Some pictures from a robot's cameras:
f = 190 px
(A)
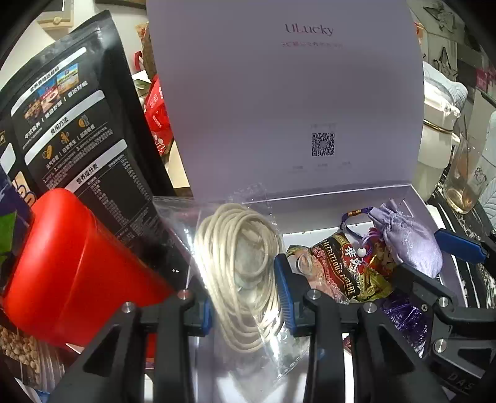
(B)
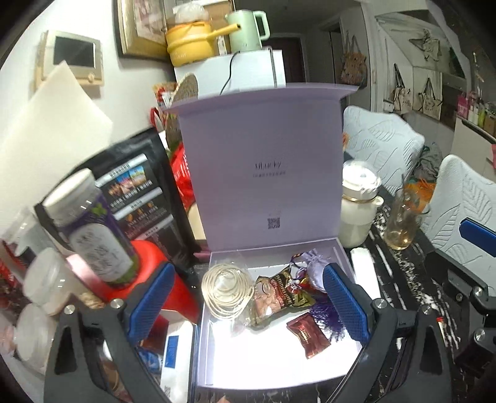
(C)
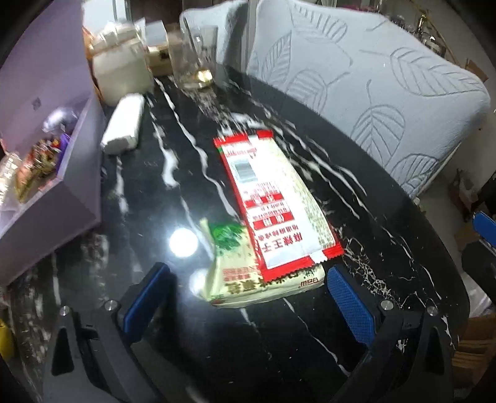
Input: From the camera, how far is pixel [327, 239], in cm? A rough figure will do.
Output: 12
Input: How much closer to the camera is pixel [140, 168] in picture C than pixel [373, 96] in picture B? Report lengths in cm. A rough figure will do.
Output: 112
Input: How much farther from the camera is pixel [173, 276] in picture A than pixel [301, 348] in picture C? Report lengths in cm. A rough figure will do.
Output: 10
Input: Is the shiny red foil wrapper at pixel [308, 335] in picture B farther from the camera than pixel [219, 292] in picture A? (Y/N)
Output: Y.
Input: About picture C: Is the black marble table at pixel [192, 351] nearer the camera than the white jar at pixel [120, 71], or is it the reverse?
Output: black marble table
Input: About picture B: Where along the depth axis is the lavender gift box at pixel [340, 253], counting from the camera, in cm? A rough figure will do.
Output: 29
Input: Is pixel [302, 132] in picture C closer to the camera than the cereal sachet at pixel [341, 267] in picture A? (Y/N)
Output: N.
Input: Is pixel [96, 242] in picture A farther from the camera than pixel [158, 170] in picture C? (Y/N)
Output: N.
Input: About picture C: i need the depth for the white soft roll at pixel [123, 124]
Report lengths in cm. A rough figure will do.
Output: 18
